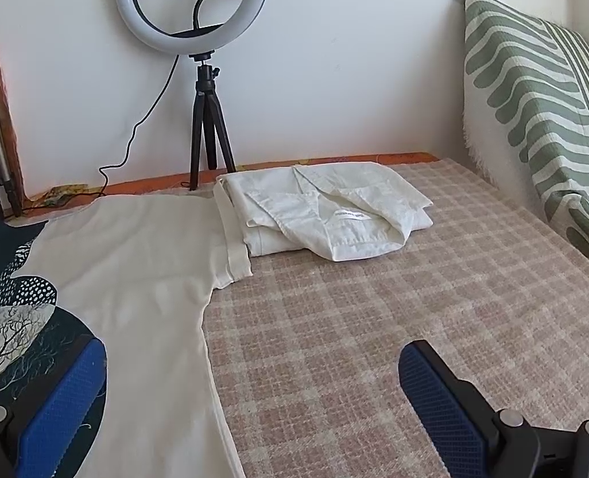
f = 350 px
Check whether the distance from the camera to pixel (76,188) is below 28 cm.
no

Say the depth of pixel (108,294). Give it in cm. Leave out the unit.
32.7

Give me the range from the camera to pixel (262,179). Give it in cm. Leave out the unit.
49.6

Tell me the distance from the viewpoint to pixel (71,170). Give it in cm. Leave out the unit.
56.3

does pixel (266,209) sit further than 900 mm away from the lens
no

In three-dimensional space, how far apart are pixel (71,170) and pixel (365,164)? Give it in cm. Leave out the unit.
53.3

